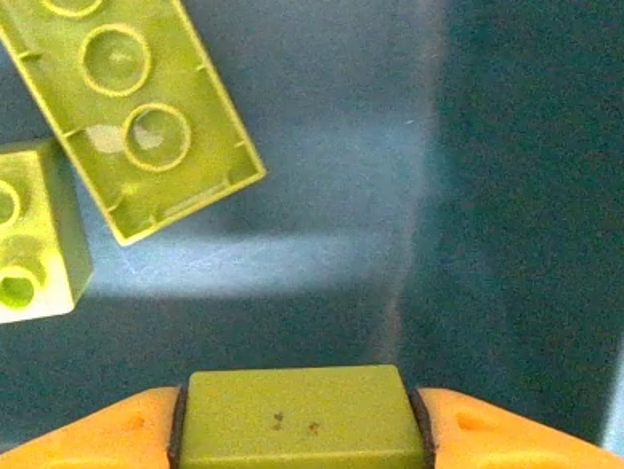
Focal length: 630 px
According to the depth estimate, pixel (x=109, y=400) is fourteen centimetres from the camera.
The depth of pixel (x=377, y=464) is seven centimetres.
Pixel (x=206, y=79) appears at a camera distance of twelve centimetres.
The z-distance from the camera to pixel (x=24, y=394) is fourteen centimetres.
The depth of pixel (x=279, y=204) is fourteen centimetres.
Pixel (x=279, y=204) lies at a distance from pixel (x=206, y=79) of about three centimetres.
